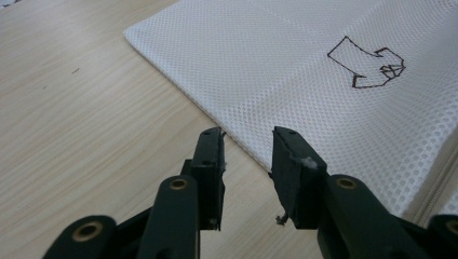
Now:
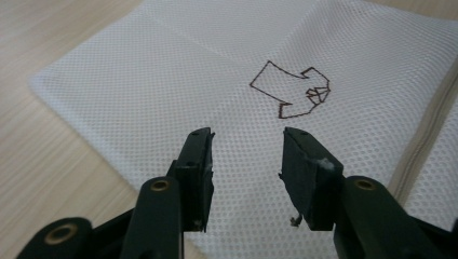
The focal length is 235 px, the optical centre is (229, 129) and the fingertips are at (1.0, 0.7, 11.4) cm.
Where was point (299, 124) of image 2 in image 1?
[373, 93]
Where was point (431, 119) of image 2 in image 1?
out of view
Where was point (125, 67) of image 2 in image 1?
[210, 29]
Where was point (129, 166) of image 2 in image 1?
[217, 110]
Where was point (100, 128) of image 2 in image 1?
[189, 78]
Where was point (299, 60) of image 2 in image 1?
[374, 40]
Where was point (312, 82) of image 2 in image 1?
[386, 60]
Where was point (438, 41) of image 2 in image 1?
out of view
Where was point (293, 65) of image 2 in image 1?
[368, 43]
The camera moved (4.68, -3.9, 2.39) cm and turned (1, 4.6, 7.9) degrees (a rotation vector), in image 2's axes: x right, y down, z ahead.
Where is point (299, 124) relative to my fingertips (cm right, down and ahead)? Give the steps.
Same point in image 1: (373, 93)
Lens distortion: small
Corrected for the turn = (373, 93) rotated by (-1, -4.6, -7.9) degrees = (342, 81)
Shift in x = 342 - 299 = 43 px
Pixels from centre = 342 - 229 = 113 px
Depth = (focal length * move right - pixels from centre * move ahead) / shift = (235 * 4.68 - 113 * 2.39) / 43 = (1099.8 - 270.07) / 43 = 829.73 / 43 = 19.3 cm
Right of the camera = (x - centre x) * depth / focal length = (299 - 229) * 19.3 / 235 = 5.7 cm
Down from the camera = (y - centre y) * depth / focal length = (124 - 129) * 19.3 / 235 = -0.4 cm
From the fingertips = (right, down, depth) - fingertips = (5.7, -0.4, 19.3) - (1.0, 0.7, 11.4) = (4.7, -1.1, 7.9) cm
Between the fingers? no
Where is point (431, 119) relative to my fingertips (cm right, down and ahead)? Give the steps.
Same point in image 1: out of view, so can't triangulate
Estimated depth ~ 18.2 cm
Right of the camera ~ 15.8 cm
Down from the camera ~ -0.8 cm
From the fingertips = (right, down, depth) - fingertips = (15.8, -0.8, 18.2) - (1.0, 0.7, 11.4) = (14.8, -1.5, 6.8) cm
Between the fingers? no
